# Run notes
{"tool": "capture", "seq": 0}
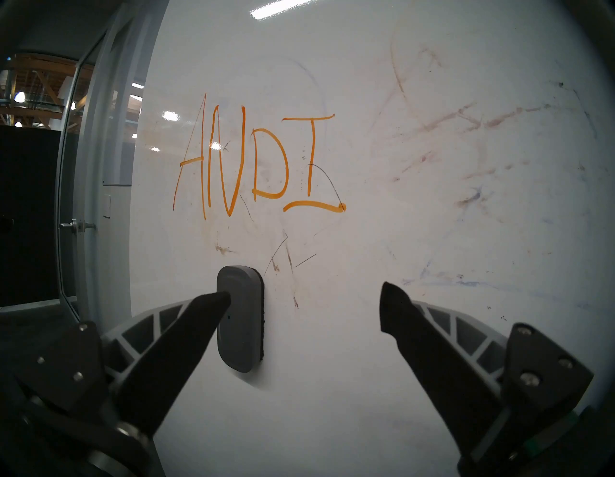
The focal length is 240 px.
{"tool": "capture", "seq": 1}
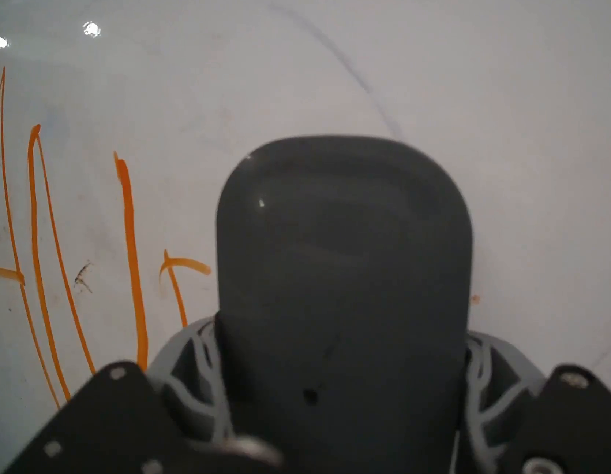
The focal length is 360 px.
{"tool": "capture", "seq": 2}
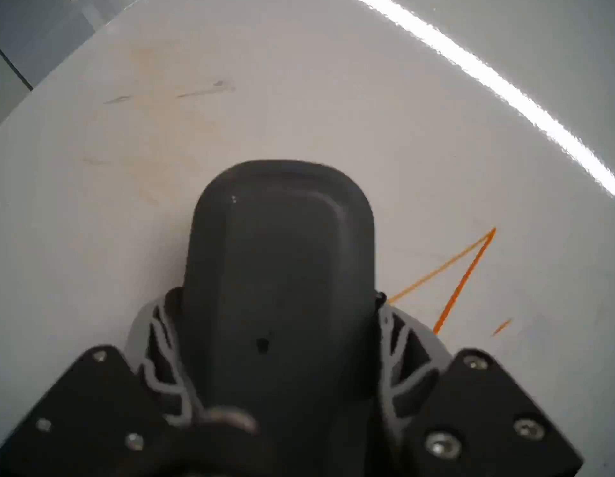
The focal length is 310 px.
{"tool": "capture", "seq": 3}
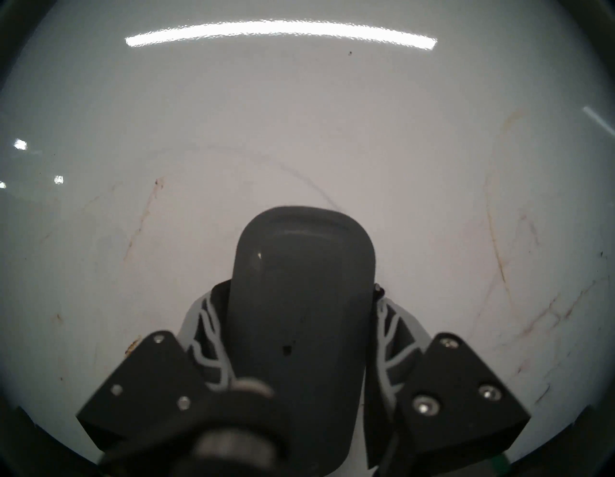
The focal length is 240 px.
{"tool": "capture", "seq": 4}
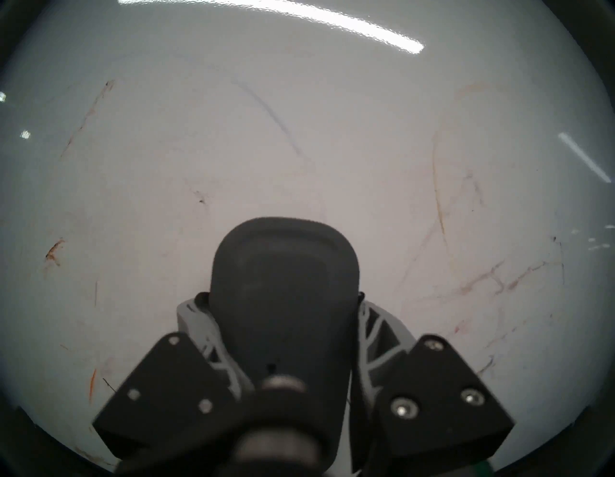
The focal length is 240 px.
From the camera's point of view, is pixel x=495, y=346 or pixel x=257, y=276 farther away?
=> Pixel x=495, y=346.
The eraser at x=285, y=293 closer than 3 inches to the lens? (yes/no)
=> No.
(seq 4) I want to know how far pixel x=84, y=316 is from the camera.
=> 3.4 inches.
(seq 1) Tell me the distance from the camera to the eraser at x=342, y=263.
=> 3.1 inches.
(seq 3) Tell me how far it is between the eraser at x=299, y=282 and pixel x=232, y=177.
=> 2.5 inches.
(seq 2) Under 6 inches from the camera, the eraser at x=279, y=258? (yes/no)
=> Yes.
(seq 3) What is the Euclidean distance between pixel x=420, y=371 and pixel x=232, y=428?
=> 2.0 inches.
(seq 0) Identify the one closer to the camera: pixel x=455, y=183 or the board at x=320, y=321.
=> Pixel x=455, y=183.
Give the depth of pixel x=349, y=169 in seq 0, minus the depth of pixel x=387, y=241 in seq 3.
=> 3.7 inches.
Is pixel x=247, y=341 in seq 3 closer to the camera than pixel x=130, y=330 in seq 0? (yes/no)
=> No.
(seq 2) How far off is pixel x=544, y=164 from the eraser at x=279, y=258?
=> 4.7 inches.
